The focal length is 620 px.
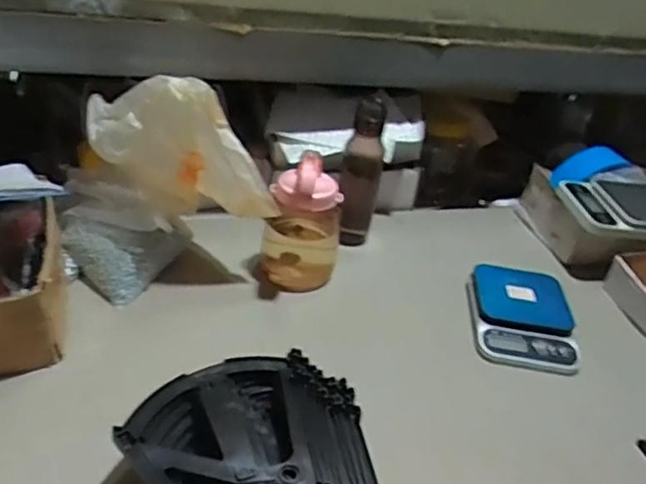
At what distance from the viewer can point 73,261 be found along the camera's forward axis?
0.904 meters

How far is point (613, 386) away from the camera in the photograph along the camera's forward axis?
0.806m

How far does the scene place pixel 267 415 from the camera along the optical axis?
2.309 ft

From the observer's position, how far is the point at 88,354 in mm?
775

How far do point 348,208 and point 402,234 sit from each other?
143 millimetres

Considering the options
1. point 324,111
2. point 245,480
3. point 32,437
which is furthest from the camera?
point 324,111

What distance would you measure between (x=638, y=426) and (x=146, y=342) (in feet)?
2.060

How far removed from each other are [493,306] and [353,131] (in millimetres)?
361

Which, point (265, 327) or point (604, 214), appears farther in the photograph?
point (604, 214)

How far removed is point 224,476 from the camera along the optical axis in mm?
573

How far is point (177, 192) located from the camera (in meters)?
0.939

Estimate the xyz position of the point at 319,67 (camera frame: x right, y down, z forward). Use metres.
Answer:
(-0.006, -0.299, 1.064)

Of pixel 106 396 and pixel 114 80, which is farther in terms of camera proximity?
pixel 114 80

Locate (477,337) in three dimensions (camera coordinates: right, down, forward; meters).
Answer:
(0.227, 0.140, 0.914)

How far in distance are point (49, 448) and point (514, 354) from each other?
61.5cm

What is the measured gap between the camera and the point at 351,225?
1.090 m

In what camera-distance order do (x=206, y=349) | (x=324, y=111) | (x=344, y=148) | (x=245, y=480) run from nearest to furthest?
(x=245, y=480) → (x=206, y=349) → (x=344, y=148) → (x=324, y=111)

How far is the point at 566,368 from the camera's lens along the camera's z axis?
871 mm

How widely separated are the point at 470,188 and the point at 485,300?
0.449m

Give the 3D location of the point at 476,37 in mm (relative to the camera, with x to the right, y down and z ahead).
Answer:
(271, -361, 1101)

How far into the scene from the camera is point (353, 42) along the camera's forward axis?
3.412 ft

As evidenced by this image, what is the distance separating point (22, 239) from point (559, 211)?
913 millimetres

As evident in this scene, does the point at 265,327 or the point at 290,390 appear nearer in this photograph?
the point at 290,390
